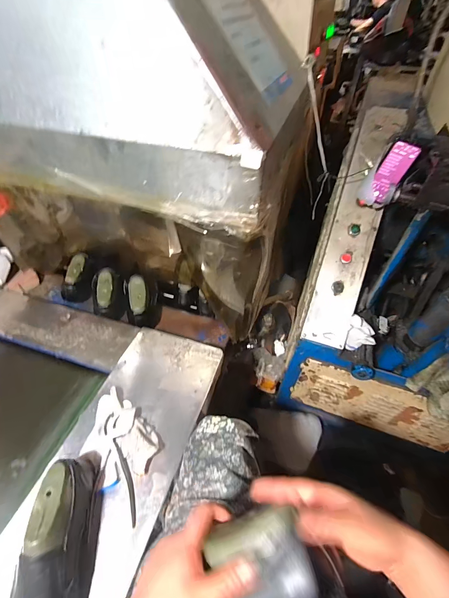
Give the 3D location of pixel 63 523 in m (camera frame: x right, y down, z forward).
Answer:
(-0.229, 0.319, 0.414)

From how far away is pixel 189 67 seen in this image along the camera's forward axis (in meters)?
0.435

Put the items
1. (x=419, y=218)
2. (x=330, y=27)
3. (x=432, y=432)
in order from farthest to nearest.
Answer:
1. (x=432, y=432)
2. (x=330, y=27)
3. (x=419, y=218)

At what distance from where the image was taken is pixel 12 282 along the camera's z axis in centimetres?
89.2

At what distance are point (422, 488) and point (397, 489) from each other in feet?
0.287

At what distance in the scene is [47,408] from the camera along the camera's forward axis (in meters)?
0.623

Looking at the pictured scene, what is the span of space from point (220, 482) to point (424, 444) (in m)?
0.953

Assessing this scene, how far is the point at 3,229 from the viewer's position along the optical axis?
81.3cm

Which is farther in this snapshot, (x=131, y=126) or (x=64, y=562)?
(x=131, y=126)

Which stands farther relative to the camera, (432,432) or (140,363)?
(432,432)

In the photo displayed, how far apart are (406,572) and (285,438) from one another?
0.900 meters

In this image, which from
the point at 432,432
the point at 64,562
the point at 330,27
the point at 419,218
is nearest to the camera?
the point at 64,562

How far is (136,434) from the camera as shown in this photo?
54.6 cm

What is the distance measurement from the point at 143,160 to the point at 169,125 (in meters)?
0.082

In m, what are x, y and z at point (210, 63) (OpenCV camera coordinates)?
(-0.021, -0.349, 0.431)

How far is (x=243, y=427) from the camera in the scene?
57.4cm

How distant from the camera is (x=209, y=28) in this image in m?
0.447

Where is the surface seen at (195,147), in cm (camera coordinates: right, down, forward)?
(-4.7, -25.1, 48.1)

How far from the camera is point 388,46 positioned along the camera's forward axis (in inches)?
53.44

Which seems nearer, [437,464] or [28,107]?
[28,107]

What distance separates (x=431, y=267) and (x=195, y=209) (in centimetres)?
75.0

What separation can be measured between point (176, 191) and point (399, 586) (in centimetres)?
63.0

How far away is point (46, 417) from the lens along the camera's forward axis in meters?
0.614
